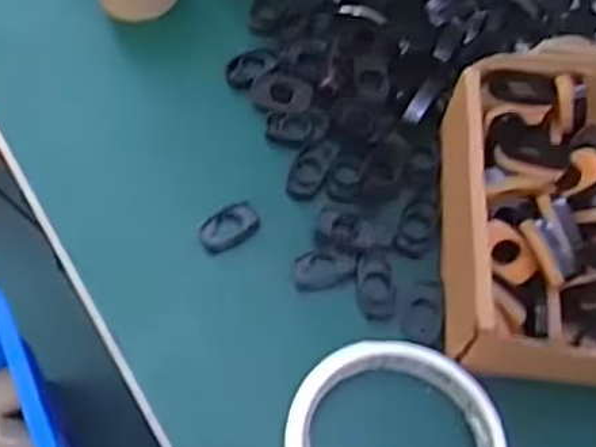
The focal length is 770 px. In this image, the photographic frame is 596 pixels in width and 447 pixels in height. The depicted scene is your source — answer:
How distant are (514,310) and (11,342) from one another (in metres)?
0.532

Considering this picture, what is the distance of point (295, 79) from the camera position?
0.420 meters

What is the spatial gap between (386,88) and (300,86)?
1.82 inches

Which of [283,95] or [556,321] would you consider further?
[283,95]

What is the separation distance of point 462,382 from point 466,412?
0.050 ft

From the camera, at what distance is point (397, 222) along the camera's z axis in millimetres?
396

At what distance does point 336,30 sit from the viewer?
16.98 inches

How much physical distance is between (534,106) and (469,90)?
0.037 m

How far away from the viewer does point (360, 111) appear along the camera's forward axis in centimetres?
41.3

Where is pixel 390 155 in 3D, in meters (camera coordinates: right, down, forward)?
(0.046, -0.035, 0.400)

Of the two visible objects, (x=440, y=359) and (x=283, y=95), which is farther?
(x=283, y=95)

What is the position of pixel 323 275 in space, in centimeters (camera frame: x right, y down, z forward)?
(1.2, 2.6, 38.7)

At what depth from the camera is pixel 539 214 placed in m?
0.369

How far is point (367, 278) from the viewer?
0.384 metres

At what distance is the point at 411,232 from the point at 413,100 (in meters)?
0.073

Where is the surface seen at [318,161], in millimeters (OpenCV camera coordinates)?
(10, -32, 406)

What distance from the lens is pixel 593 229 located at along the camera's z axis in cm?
37.9

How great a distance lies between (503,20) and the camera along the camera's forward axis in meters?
0.441

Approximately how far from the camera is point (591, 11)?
46.3 centimetres

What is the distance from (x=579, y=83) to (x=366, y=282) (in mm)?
135
